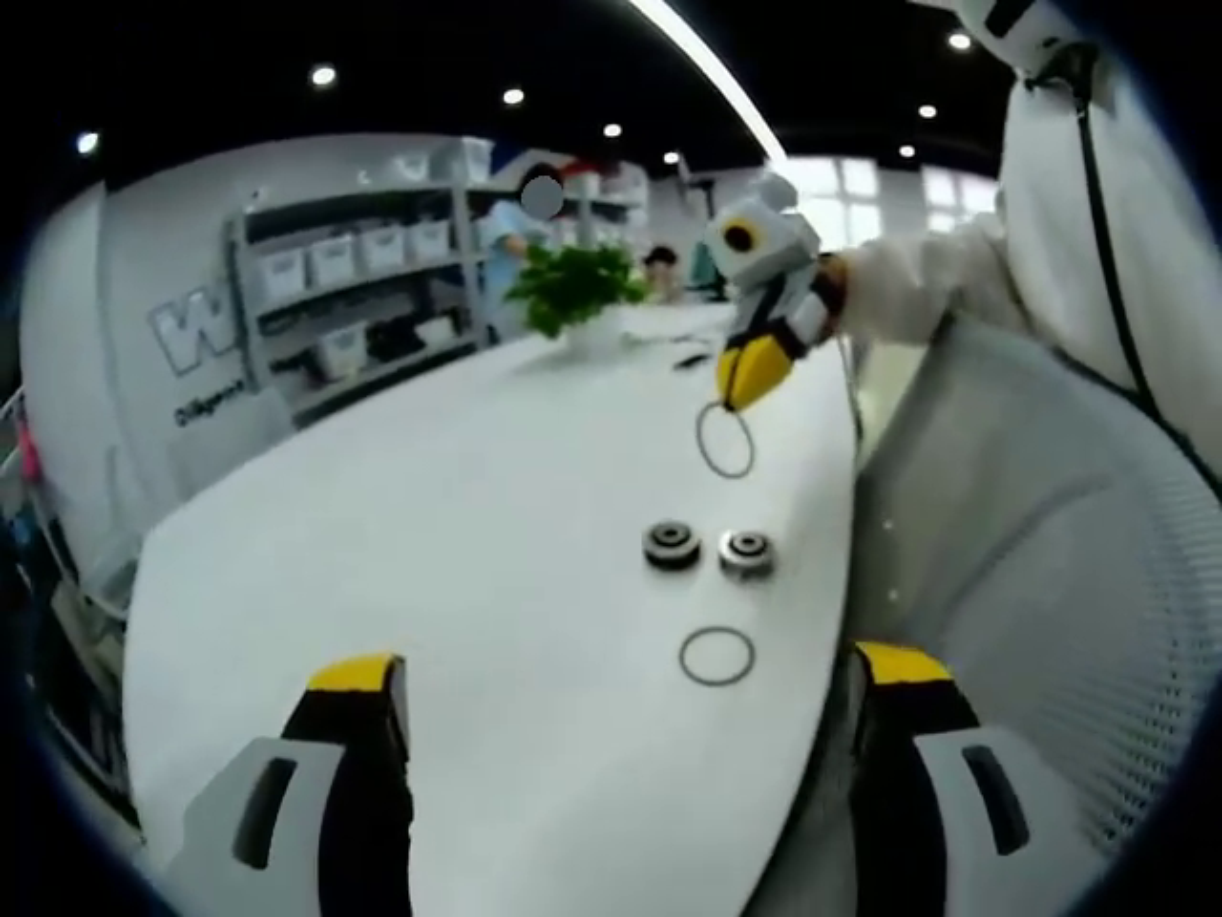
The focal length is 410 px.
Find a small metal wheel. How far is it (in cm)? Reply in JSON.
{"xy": [673, 545], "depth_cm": 29.0}
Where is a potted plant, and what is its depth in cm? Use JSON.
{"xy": [566, 287], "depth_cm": 86.2}
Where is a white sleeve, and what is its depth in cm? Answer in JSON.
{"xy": [905, 277], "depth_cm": 25.6}
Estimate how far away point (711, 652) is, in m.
0.221
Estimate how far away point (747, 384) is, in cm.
22.4
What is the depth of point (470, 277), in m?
2.273
